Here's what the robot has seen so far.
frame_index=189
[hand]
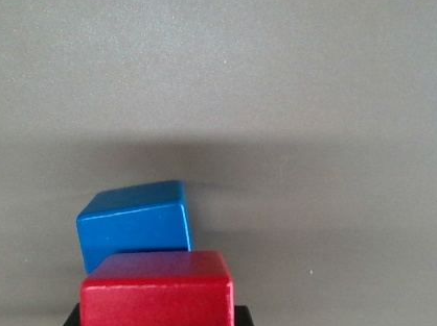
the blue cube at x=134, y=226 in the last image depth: 17.9 cm
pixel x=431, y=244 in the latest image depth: 24.8 cm
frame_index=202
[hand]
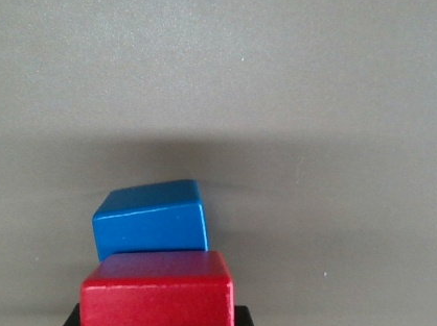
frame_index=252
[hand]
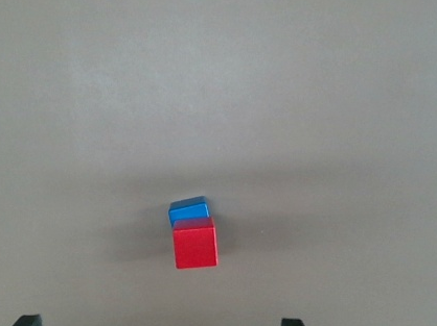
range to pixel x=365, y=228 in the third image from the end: 24.2 cm
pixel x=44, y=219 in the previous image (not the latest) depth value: 21.8 cm
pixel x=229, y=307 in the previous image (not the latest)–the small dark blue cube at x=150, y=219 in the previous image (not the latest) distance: 6.1 cm
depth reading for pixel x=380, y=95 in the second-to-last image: 22.6 cm
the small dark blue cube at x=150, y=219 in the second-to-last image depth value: 17.6 cm
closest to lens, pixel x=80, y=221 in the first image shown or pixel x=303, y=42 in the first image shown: Pixel x=80, y=221 in the first image shown
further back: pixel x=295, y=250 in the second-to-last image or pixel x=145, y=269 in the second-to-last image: Pixel x=295, y=250 in the second-to-last image
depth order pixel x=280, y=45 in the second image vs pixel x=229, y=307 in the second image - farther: Pixel x=280, y=45 in the second image
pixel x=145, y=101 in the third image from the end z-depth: 21.7 cm
